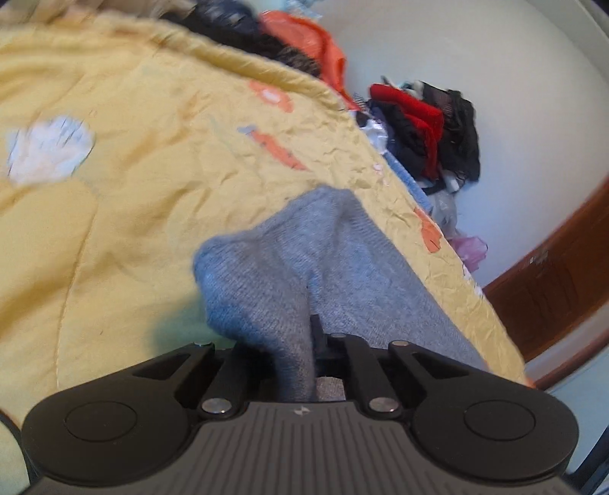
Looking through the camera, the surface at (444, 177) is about 5 ft away.
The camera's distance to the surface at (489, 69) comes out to 5 ft.
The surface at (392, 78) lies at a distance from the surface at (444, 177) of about 4 ft.
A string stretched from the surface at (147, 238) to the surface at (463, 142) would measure 7 ft.
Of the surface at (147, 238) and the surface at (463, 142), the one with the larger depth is the surface at (463, 142).
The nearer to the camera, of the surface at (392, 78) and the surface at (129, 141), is the surface at (129, 141).
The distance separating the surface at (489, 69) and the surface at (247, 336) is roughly 9 ft.
